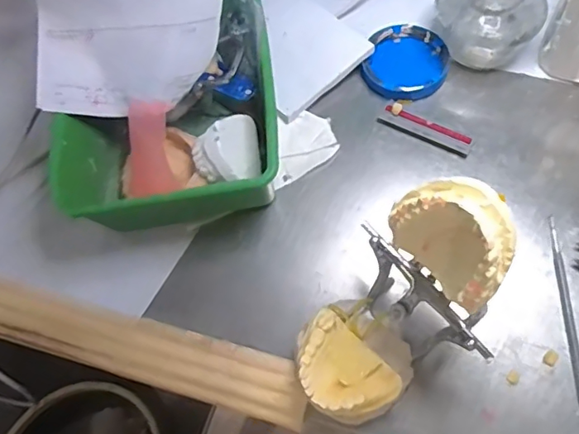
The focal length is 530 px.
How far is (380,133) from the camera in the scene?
0.443 m

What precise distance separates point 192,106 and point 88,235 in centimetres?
13.5

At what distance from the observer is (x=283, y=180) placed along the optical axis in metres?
0.435

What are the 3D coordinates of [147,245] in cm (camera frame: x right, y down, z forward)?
(-11.0, 2.2, 43.2)

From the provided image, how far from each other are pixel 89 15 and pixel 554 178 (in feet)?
1.295

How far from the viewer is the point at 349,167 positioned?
0.437 meters

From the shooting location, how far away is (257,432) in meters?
0.531

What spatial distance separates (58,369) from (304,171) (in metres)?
0.990

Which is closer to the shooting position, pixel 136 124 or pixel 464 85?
pixel 136 124

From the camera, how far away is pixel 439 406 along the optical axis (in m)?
0.361

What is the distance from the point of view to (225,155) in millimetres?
399

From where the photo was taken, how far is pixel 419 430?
0.357 metres

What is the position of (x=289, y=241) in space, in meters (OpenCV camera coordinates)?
(0.001, 0.019, 0.422)

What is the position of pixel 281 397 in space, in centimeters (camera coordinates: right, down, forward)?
(-0.4, 12.2, 37.4)

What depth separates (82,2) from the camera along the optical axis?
1.363 ft

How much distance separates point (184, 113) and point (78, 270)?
0.152m

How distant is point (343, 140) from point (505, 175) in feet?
0.453

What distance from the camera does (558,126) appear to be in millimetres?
425

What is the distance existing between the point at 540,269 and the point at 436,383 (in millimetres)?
118
